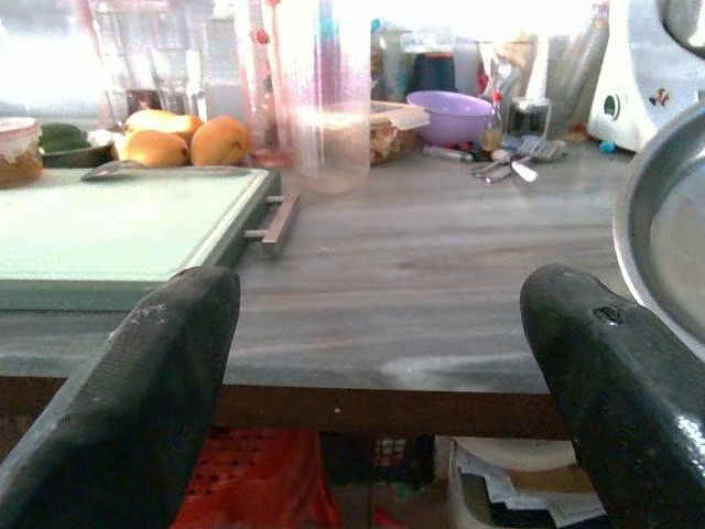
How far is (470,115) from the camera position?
2.135 ft

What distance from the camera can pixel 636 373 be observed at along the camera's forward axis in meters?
0.063

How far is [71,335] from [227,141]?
36.6 cm

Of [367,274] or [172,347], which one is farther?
[367,274]

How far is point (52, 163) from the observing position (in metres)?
0.557

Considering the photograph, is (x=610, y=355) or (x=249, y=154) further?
(x=249, y=154)

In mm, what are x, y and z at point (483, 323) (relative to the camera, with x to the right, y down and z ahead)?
(79, 38, 282)

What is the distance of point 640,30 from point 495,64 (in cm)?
21.2

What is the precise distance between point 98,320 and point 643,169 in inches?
13.10

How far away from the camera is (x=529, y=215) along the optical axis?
443 millimetres

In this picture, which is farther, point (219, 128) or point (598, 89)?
point (598, 89)

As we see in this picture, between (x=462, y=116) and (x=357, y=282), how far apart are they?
422 millimetres

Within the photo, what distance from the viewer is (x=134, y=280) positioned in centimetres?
28.9

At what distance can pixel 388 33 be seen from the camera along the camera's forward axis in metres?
0.763

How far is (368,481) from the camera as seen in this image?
941 mm

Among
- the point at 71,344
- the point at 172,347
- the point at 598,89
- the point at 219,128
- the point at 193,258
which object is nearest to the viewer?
the point at 172,347

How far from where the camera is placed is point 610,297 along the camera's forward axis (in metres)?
0.080

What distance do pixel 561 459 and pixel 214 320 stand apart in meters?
0.751

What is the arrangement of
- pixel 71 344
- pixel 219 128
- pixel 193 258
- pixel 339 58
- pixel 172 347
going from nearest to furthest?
pixel 172 347 < pixel 71 344 < pixel 193 258 < pixel 339 58 < pixel 219 128

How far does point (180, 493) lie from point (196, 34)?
835 mm

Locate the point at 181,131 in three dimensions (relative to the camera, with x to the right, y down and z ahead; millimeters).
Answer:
(-235, -177, 601)

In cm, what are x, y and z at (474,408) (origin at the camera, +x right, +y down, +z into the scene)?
(6.6, 8.1, 25.1)

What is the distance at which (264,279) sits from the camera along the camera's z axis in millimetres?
333
